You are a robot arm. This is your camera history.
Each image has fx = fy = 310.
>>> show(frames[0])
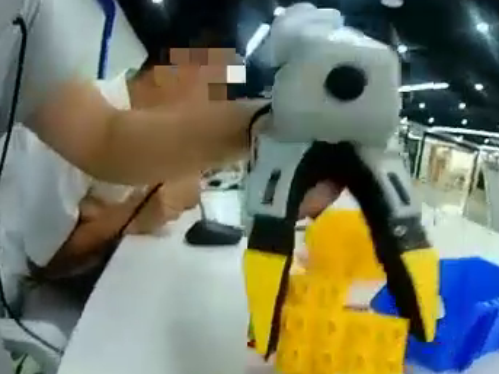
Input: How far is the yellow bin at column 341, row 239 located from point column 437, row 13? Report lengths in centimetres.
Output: It comes to 342 cm.
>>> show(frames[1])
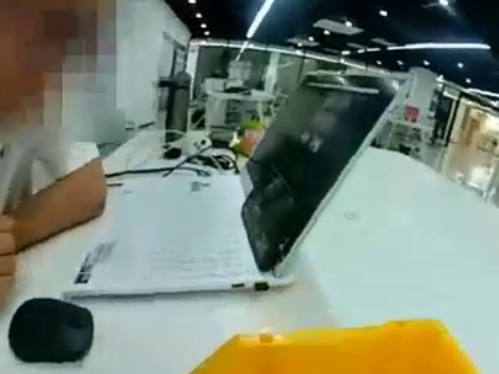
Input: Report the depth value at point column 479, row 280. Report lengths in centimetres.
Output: 35 cm or so.
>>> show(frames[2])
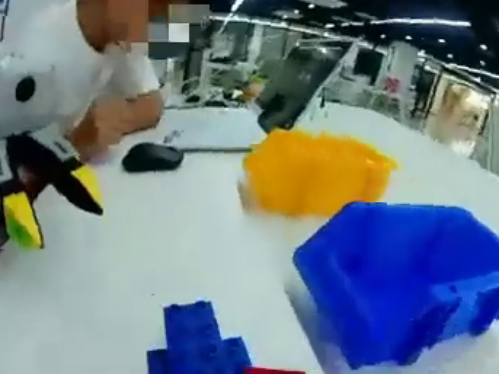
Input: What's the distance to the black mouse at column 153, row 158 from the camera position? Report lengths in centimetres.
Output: 46 cm, roughly.
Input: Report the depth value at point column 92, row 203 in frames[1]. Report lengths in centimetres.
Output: 44 cm or so.
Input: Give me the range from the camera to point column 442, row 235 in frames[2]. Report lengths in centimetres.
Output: 25 cm, roughly.
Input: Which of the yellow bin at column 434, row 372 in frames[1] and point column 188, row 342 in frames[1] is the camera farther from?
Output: Point column 188, row 342 in frames[1] is more distant.
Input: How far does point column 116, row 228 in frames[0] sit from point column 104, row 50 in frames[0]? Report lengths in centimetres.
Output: Estimated: 336 cm.
